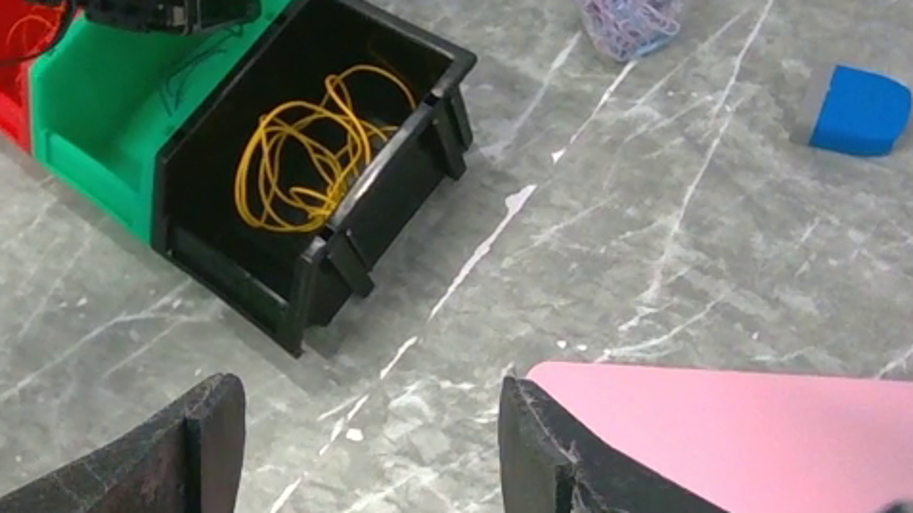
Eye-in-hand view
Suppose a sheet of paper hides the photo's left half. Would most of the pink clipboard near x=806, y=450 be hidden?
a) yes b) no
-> b)
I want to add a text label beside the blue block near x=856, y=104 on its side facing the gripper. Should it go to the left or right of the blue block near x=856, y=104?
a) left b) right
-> a)
